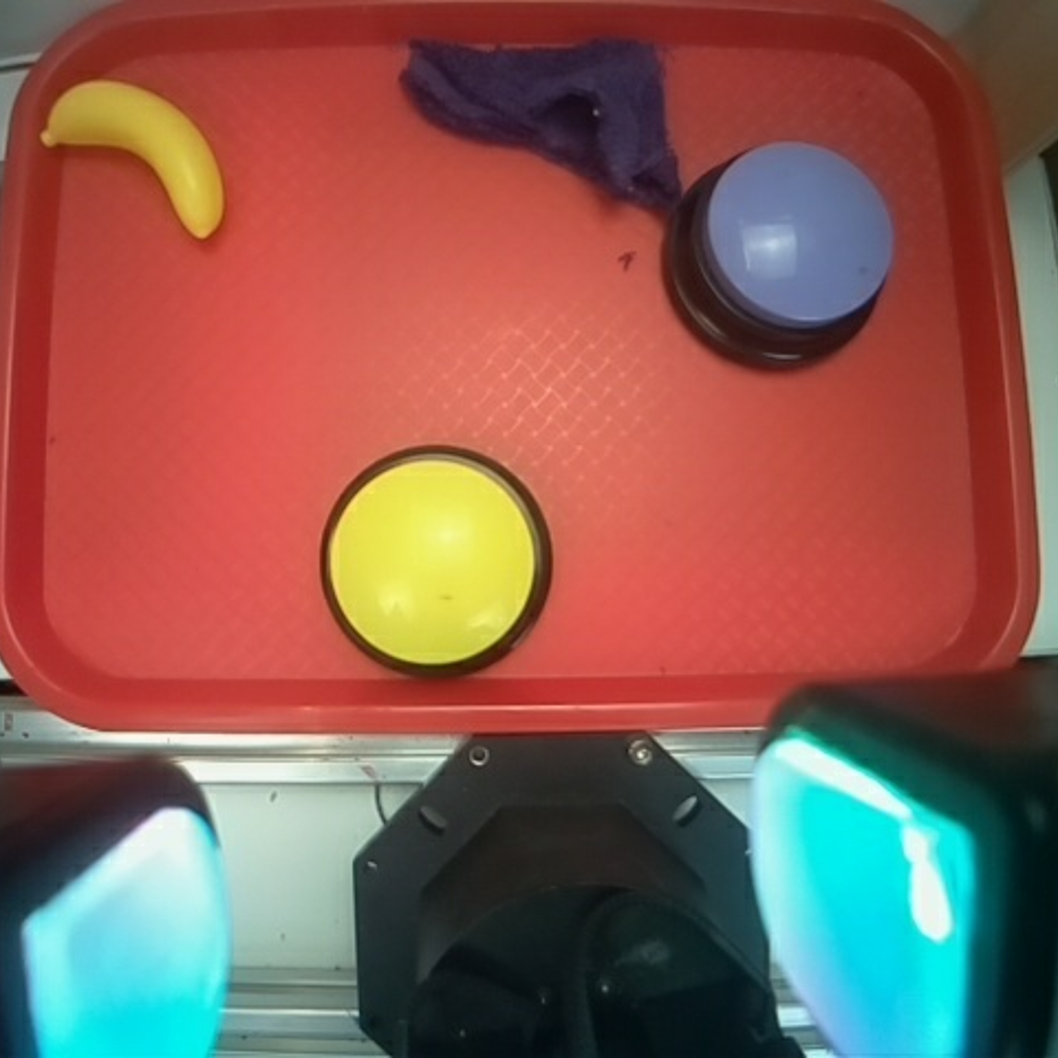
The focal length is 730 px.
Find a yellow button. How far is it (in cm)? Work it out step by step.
Position in the image: (433, 560)
Opposite edges: (322, 562), (549, 562)
Size in pixels = 549 - 322 = 227 px
Physical size ≈ 8.0 cm
Distance = focal length × physical size / size in pixels = 730 × 8.0 / 227 = 25.7 cm
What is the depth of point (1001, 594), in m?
0.279
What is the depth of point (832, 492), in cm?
28.9
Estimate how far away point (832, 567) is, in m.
0.287
